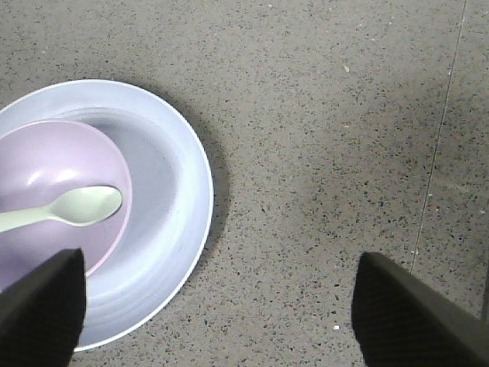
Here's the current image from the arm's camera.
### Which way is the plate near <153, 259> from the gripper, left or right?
The side of the gripper that the plate near <153, 259> is on is the left.

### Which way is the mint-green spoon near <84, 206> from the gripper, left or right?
The side of the gripper that the mint-green spoon near <84, 206> is on is the left.

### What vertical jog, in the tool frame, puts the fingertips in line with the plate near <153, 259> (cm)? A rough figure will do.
In the end effector's frame, the vertical correction needed to align with the plate near <153, 259> is 12cm down.

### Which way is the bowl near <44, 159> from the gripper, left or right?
The side of the gripper that the bowl near <44, 159> is on is the left.

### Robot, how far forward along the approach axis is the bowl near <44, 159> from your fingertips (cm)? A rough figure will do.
The along-axis distance from the fingertips to the bowl near <44, 159> works out to 26cm.

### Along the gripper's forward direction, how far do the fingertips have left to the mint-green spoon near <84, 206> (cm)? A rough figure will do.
To be level with the mint-green spoon near <84, 206>, the gripper must still advance 23cm.

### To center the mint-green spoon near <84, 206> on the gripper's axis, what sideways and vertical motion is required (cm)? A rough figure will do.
The alignment correction needed for the mint-green spoon near <84, 206> in gripper coordinates is 11cm to the left and 9cm down.

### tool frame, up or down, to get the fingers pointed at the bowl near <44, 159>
In the gripper's own frame, pointing straight at the bowl near <44, 159> requires the gripper to move down.

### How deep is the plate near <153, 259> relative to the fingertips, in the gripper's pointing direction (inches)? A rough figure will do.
Projected onto the approach axis, the distance from the fingertips to the plate near <153, 259> comes to 8in.

